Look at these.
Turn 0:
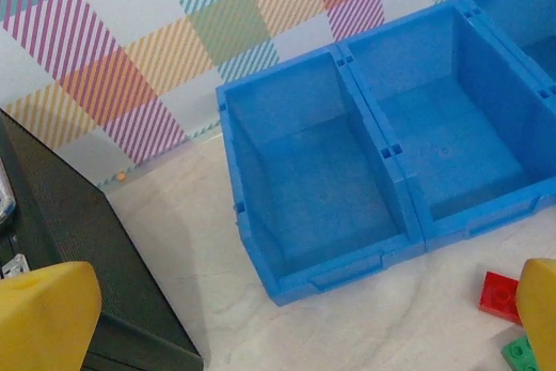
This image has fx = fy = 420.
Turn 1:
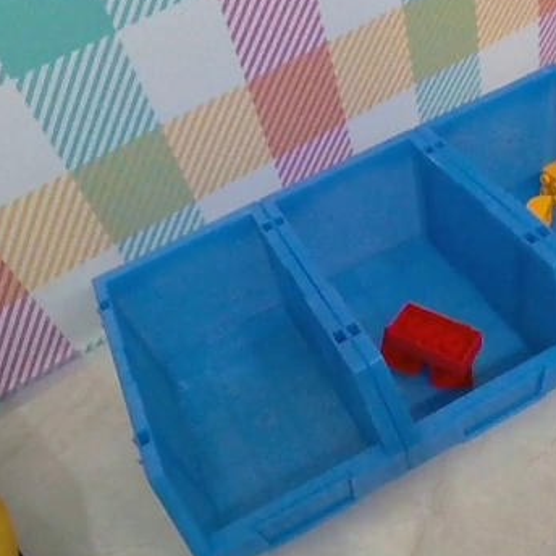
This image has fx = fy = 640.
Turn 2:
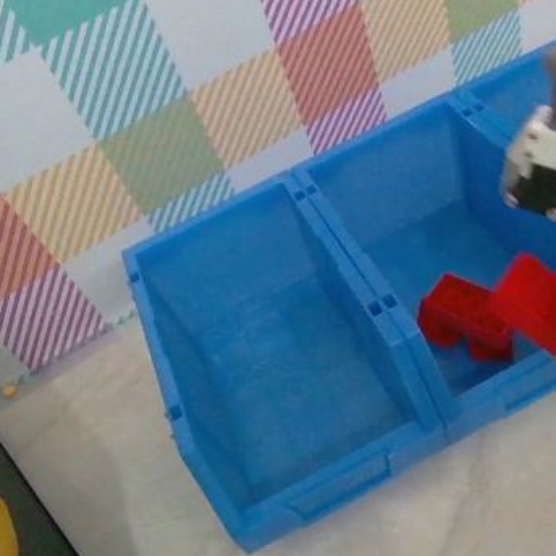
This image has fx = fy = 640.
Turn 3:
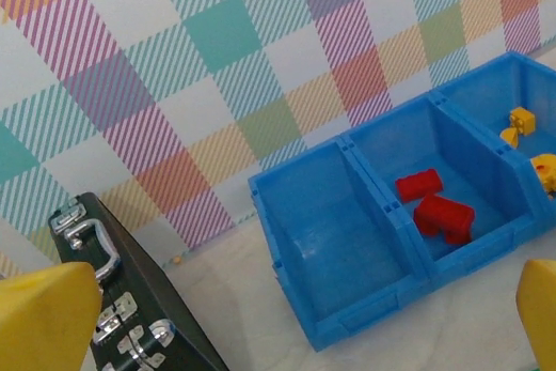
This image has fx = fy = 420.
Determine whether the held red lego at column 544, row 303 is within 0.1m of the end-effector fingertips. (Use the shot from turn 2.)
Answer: nope
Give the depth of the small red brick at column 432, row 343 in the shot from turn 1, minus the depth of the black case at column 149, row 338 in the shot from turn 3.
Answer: 0.142m
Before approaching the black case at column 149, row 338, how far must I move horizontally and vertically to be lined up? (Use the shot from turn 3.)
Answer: 0.124m to the left, 0.229m down
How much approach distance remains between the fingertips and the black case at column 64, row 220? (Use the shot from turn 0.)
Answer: 0.211m
